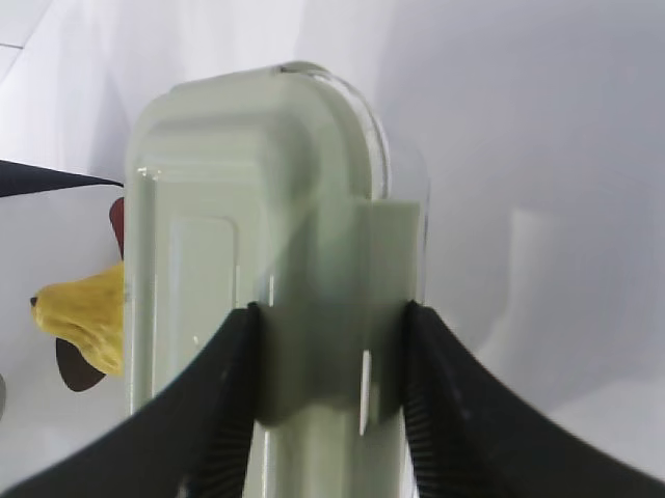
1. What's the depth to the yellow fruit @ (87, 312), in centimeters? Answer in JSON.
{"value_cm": 28.3}
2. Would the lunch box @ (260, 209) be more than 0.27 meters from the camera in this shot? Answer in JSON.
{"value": false}
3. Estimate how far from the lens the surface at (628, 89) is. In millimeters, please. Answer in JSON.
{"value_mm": 138}
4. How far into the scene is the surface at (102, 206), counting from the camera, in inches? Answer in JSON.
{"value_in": 15.4}
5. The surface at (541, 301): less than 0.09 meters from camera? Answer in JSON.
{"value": false}
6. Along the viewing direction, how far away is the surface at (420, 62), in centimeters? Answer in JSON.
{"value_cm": 19.0}
